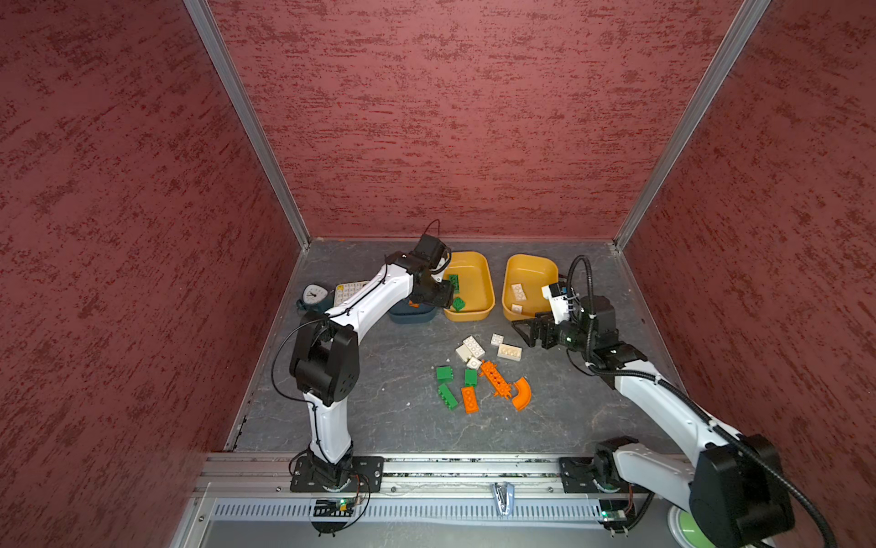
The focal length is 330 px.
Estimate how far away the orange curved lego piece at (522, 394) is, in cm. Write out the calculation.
Actual span ≈ 8.7 cm
Edge pixels: (521, 411), (524, 376)
Span in the image = √((524 - 521)² + (411 - 376)²) = 35 px
Depth = focal length × actual span / span in the image = 330 × 8.7 / 35 = 82.0 cm
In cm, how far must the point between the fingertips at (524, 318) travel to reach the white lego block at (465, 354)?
21.1
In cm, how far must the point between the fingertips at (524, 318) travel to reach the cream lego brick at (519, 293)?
24.2
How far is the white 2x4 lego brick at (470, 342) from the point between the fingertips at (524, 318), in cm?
19.6
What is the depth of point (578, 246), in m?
1.248
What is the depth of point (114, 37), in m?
0.557
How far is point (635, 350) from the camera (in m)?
0.618
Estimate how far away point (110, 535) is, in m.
0.548
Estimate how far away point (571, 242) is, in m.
1.252
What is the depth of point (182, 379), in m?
0.698
